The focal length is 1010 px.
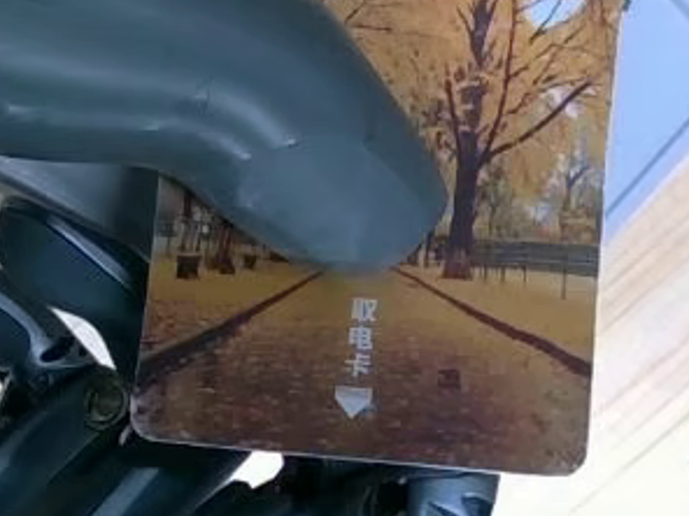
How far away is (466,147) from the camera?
0.130 meters

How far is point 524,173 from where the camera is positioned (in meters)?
0.129

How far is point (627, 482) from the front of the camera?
0.784 feet

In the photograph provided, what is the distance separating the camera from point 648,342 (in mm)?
221

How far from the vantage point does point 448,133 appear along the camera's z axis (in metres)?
0.130

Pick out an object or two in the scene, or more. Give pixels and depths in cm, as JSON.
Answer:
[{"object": "card", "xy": [503, 147], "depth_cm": 13.0}]
